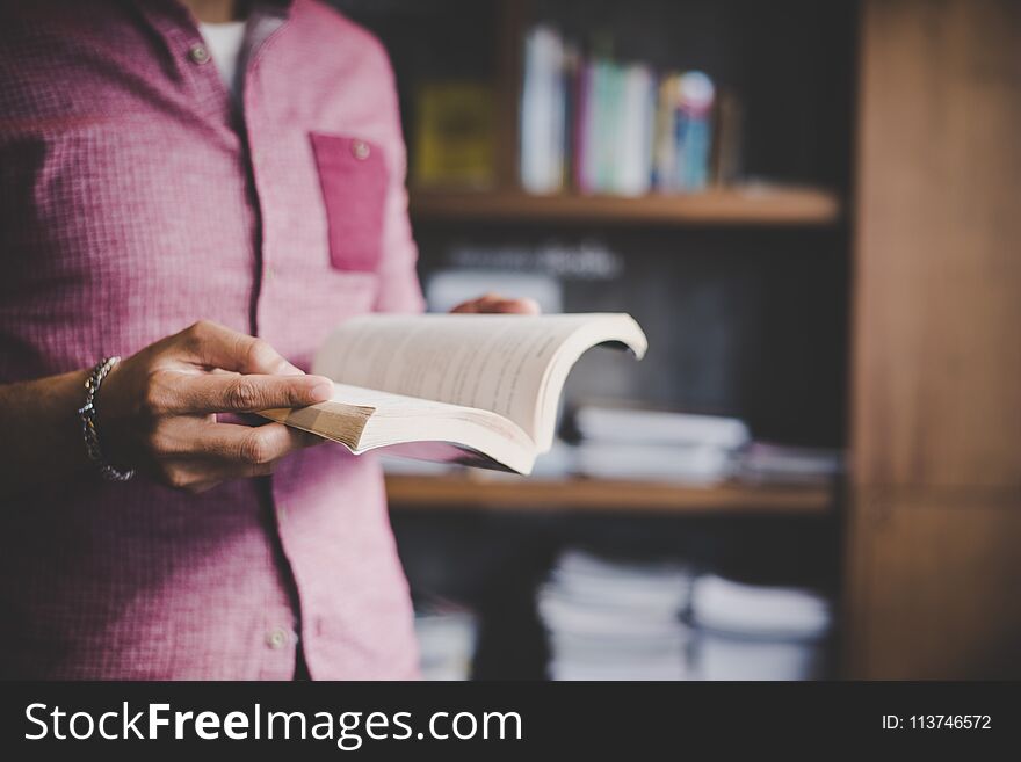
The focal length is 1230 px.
Question: What is the longest measurement of the open book near (454, 384), in cm?
Answer: 23.0

Question: Tell me the distance from the camera to the beaded bracelet. [cm]
Answer: 77.6

Question: Guess how far the open book near (454, 384) is from the lens. [cm]
Answer: 76.9

Question: Longest side of the beaded bracelet — how long, in cm?
Answer: 7.3

